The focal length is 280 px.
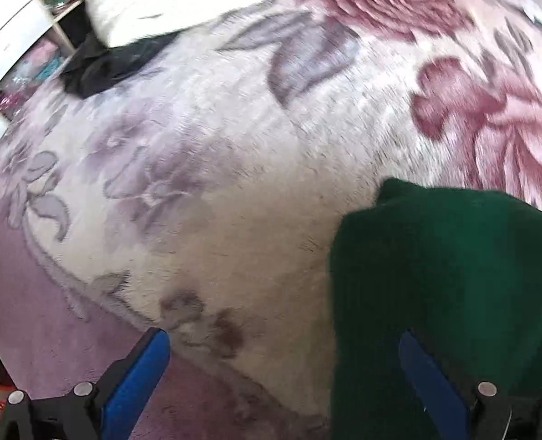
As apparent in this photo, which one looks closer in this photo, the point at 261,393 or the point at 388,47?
the point at 261,393

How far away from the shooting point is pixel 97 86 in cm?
34.5

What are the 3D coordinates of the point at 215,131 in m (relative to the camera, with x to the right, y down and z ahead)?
(-0.059, -0.096, 0.289)

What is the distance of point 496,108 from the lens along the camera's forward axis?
0.285m

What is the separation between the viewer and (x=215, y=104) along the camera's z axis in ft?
1.002

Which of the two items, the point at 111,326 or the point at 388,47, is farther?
the point at 388,47

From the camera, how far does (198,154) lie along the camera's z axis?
0.280 metres

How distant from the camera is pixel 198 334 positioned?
0.214m

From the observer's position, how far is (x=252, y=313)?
8.53 inches

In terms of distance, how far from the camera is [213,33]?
37.9 centimetres

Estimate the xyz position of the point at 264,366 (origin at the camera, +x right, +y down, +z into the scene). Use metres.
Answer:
(-0.006, 0.115, 0.200)

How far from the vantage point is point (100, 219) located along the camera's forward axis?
266mm

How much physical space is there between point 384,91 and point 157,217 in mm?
293

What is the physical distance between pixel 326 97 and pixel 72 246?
1.097 ft

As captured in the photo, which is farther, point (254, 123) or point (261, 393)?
point (254, 123)

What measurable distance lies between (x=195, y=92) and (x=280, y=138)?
0.138m

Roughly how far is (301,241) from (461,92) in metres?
0.318

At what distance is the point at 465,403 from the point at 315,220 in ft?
0.639

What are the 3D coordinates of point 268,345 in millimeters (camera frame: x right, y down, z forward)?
(-3, 99, 206)

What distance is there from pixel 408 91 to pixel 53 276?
0.479 meters

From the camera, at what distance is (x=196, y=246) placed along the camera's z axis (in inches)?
9.56
